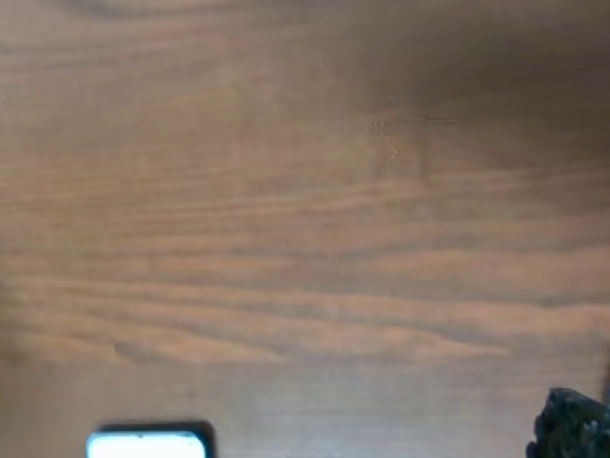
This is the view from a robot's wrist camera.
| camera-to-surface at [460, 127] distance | 12.2 in |
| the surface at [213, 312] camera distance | 12.5 in |
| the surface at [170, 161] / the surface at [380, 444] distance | 7.7 in |
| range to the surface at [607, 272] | 11.1 in |
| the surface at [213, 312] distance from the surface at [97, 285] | 3.1 in |
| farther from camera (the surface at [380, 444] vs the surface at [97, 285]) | the surface at [97, 285] |
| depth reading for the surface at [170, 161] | 13.5 in |
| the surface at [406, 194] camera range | 12.1 in |
